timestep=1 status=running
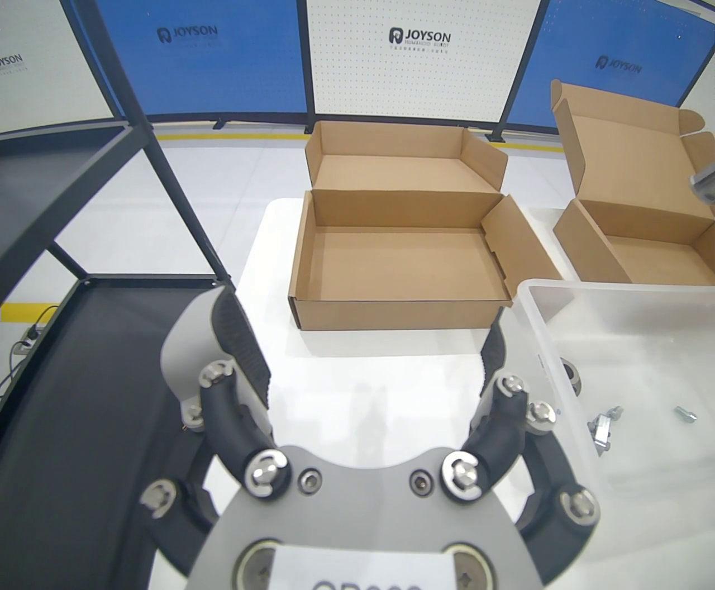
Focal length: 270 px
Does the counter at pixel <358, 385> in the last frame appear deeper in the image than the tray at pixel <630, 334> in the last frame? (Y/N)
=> N
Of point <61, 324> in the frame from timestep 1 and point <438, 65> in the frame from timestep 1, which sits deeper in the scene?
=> I think point <438, 65> in the frame from timestep 1.
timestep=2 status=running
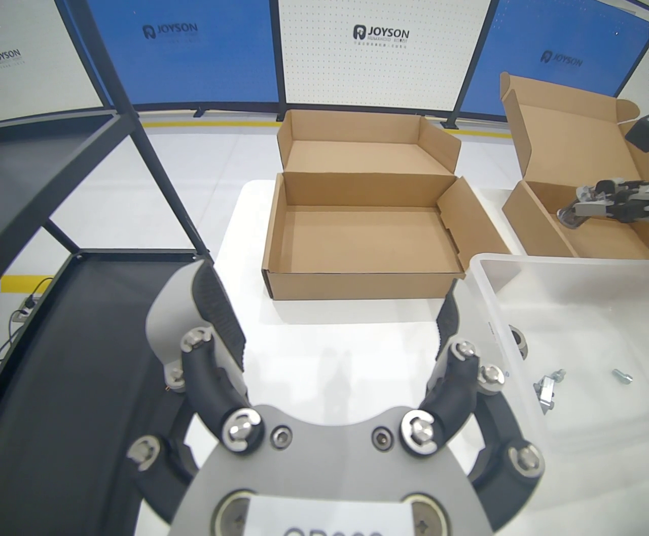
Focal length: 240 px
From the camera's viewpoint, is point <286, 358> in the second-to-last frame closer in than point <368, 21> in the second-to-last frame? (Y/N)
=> Y
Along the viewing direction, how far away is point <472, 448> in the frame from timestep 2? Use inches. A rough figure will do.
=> Around 9 in.
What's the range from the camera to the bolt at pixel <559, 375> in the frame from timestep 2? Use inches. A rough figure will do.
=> 11 in or so.
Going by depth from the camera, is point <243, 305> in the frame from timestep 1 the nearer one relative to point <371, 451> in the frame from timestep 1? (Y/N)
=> N
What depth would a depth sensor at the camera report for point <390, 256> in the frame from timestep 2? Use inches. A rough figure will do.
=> 15 in from the camera.
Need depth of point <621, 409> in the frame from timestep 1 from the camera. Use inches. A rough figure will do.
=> Around 11 in.
